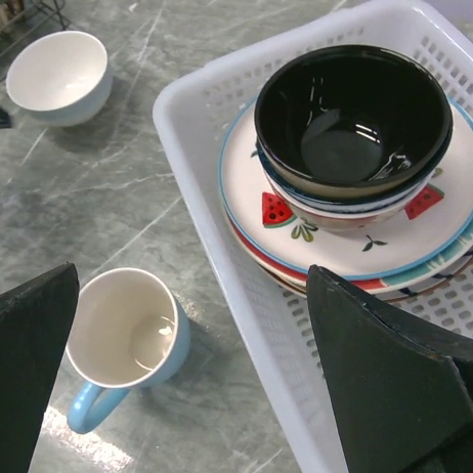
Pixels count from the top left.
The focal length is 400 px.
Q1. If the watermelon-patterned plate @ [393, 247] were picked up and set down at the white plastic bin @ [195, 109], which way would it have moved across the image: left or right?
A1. left

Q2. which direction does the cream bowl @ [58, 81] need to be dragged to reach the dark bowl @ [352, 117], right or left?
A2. right

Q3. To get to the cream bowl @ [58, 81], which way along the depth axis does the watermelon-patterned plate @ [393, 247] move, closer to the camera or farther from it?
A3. farther

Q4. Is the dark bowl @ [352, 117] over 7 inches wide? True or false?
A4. False.

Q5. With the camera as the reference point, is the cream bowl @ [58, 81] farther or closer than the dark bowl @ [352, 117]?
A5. farther

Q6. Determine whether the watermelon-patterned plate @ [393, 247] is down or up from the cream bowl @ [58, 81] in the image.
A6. down

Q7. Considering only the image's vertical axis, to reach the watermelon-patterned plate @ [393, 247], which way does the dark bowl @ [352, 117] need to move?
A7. down

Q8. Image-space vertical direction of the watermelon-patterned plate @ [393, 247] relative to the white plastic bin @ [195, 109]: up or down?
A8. down

